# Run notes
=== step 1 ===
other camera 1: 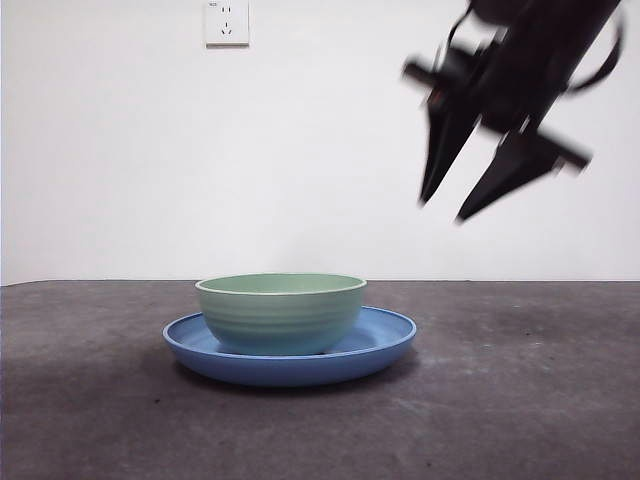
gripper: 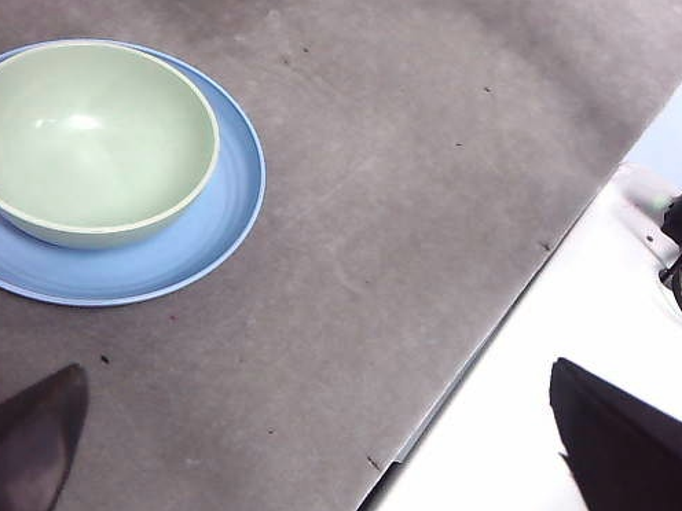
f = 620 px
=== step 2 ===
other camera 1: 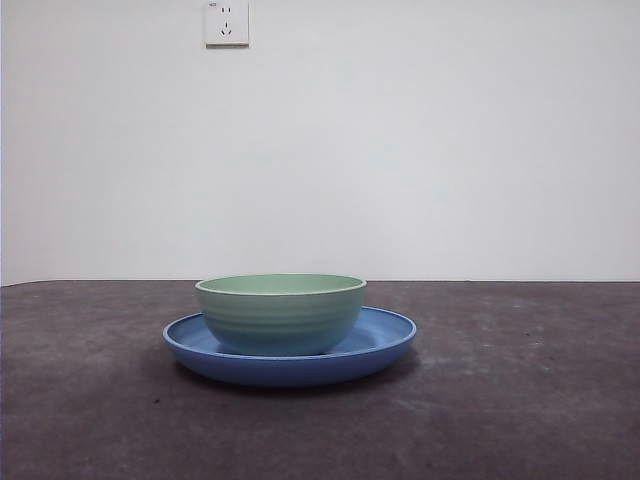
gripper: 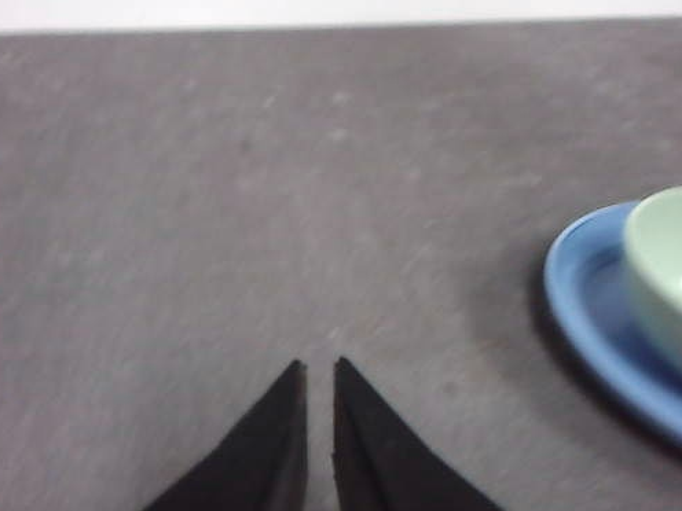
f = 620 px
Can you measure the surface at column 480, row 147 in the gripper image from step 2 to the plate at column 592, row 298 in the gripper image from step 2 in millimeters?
181 mm
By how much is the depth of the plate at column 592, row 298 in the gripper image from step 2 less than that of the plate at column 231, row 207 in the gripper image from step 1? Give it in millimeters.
57 mm
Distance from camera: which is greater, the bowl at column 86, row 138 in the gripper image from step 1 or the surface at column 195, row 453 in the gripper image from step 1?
the bowl at column 86, row 138 in the gripper image from step 1
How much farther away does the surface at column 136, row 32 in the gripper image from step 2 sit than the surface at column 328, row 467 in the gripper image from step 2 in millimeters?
400 mm
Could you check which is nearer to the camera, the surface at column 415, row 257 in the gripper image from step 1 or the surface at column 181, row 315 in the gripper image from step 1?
the surface at column 181, row 315 in the gripper image from step 1
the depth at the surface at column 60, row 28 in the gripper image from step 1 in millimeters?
447 mm
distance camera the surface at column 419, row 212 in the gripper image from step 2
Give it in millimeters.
413 mm
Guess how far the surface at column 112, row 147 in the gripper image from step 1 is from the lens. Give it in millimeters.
400 mm
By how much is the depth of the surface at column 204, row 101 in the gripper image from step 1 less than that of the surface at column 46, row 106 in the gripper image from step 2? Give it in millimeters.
119 mm
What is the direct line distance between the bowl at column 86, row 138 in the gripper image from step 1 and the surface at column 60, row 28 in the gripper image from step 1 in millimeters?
110 mm
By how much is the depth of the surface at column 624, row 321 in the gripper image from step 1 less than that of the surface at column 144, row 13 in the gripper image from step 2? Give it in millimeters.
191 mm
